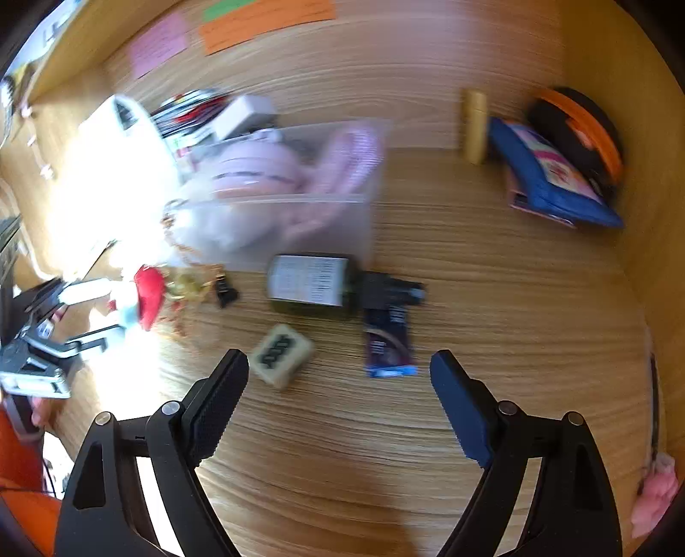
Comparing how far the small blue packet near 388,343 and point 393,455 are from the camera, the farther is the small blue packet near 388,343.
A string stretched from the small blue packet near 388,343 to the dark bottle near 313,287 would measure 5 cm.
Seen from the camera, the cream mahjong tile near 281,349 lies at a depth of 15 cm.
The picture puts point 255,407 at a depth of 14 cm.
